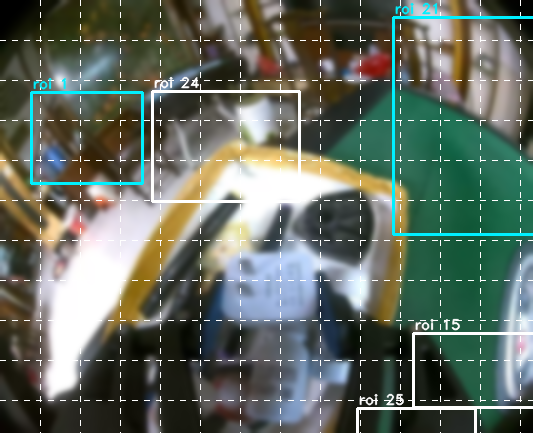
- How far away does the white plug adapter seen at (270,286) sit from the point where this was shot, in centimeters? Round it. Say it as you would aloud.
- Ten centimetres.
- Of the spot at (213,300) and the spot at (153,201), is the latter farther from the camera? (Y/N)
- Y.
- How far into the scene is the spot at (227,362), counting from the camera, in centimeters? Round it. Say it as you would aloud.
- Twelve centimetres.
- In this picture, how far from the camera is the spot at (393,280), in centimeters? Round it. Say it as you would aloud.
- Thirteen centimetres.
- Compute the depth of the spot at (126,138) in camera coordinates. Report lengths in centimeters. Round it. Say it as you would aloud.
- One hundred seventy-eight centimetres.
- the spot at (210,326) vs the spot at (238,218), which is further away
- The spot at (238,218).
